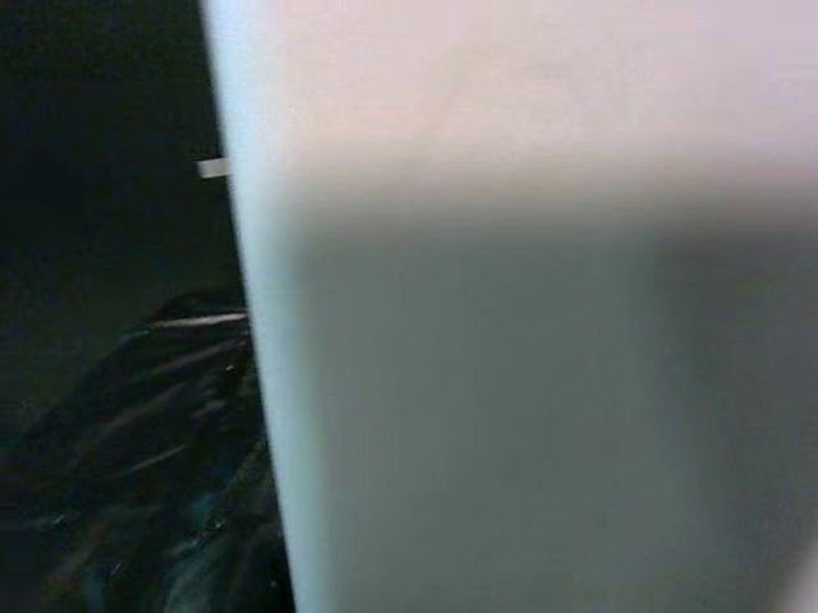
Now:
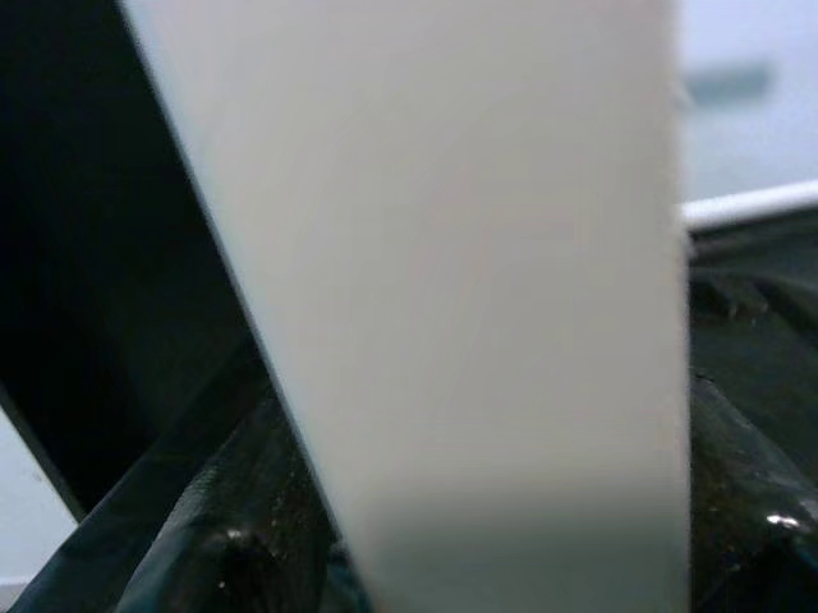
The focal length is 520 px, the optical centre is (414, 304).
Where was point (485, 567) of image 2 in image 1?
out of view
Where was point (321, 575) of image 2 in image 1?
on the gripper
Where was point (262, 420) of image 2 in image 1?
on the gripper
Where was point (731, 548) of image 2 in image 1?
out of view
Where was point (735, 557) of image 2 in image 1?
out of view
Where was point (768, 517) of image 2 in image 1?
out of view
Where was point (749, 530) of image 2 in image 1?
out of view
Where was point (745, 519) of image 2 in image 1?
out of view
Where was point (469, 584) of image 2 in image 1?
out of view
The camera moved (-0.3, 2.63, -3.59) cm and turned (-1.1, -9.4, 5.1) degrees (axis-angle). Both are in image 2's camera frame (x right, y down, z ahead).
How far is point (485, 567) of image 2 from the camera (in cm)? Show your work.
Match in image 1: out of view, so can't triangulate
Depth by eye ≈ 6.3 cm
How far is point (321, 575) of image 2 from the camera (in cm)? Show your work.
Match in image 1: it moves with the camera, so can't triangulate
Depth by eye ≈ 6.9 cm
